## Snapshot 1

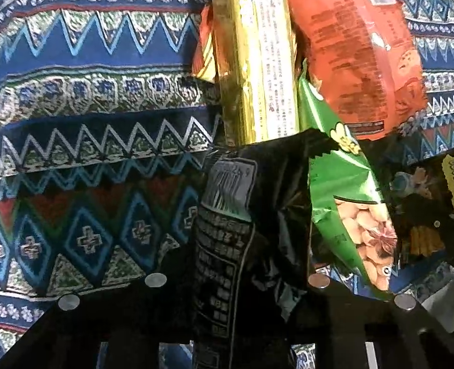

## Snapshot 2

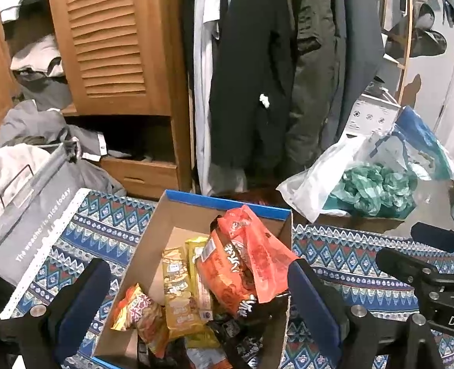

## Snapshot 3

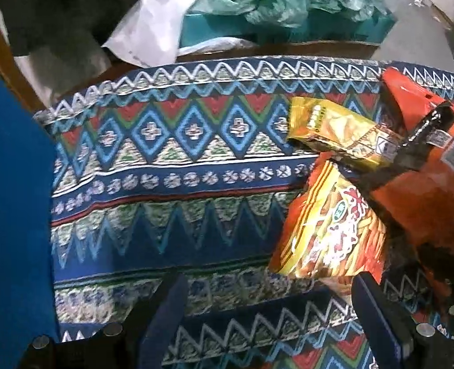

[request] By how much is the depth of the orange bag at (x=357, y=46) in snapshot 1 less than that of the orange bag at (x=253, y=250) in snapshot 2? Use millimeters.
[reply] 133 mm.
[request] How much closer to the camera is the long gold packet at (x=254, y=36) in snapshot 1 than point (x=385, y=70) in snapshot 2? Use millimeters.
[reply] 680 mm.
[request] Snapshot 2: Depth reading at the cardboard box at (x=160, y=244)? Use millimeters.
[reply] Approximately 432 mm.
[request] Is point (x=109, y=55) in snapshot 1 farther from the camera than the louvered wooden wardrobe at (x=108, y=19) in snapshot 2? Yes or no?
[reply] No.
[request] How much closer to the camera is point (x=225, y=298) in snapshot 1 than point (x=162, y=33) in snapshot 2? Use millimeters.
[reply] 461 mm.
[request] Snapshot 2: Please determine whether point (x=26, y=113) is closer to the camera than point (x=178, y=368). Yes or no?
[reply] No.
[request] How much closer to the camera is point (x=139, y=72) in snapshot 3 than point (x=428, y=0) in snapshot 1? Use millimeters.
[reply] 55 mm.
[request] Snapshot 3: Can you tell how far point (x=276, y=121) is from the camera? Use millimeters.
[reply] Approximately 223 mm.
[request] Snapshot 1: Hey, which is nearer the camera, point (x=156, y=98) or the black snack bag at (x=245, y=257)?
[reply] The black snack bag at (x=245, y=257).
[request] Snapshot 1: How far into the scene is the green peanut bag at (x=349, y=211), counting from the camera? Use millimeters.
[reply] Approximately 150 mm.
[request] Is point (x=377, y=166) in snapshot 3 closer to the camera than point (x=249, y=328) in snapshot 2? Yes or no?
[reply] Yes.
